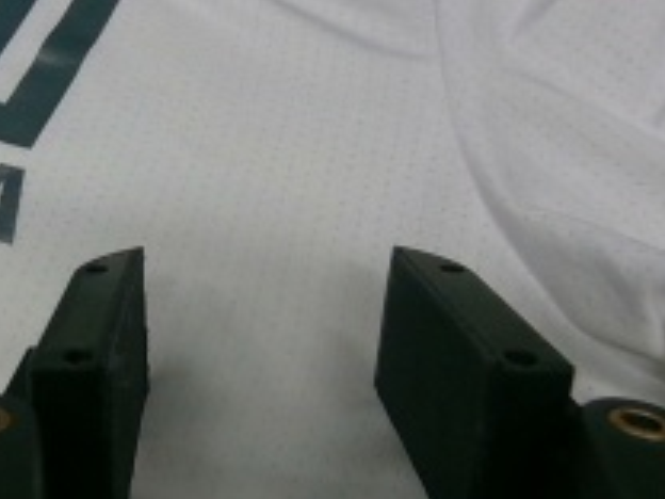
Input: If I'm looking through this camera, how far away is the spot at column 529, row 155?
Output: I'd estimate 14.5 centimeters.
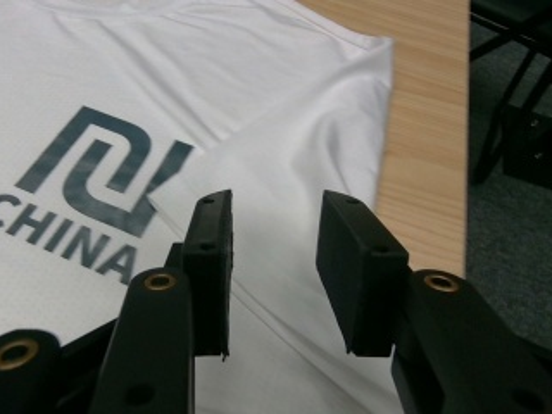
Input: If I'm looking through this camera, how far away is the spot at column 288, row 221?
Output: I'd estimate 18.1 centimeters.
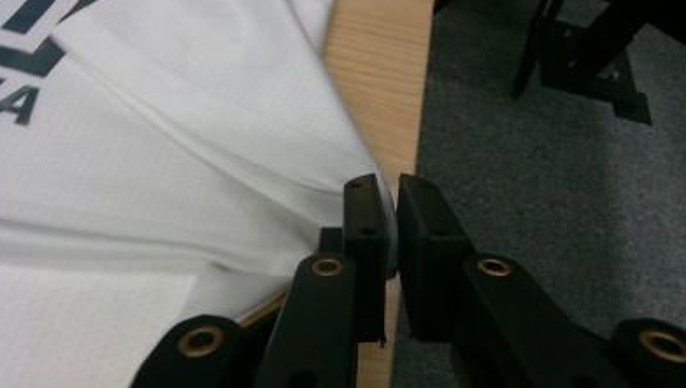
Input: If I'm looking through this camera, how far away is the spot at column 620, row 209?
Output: I'd estimate 95.9 centimeters.
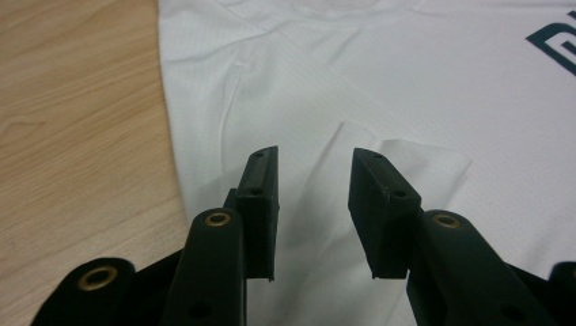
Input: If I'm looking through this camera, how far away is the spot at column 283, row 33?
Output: I'd estimate 17.2 centimeters.
